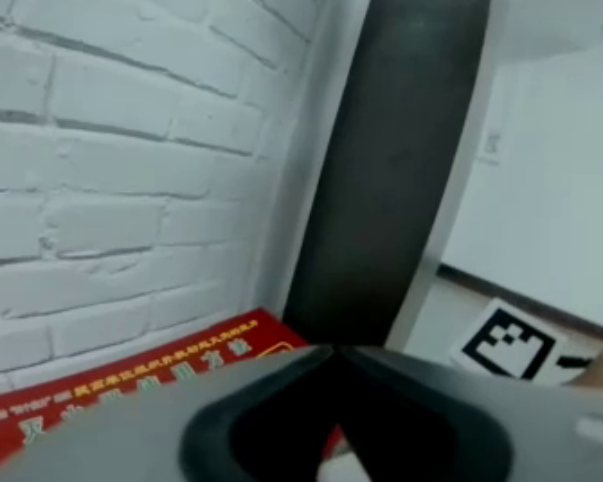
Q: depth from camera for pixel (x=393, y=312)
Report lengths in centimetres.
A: 42.1 cm
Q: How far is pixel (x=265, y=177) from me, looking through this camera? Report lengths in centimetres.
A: 40.6 cm
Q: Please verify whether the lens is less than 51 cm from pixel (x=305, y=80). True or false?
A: true
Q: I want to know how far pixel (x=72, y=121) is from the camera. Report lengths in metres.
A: 0.187 m
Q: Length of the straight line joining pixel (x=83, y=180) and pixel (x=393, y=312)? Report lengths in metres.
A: 0.442 m
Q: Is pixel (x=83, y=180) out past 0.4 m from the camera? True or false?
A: false
